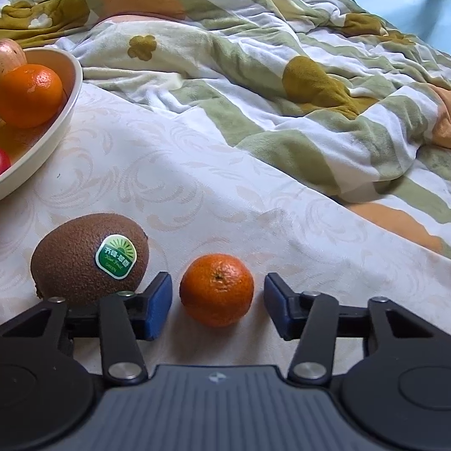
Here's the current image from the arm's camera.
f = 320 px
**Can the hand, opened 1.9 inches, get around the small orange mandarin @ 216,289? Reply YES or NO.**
YES.

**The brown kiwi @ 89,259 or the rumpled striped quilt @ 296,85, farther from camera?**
The more distant is the rumpled striped quilt.

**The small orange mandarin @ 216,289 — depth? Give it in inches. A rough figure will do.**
5 inches, roughly.

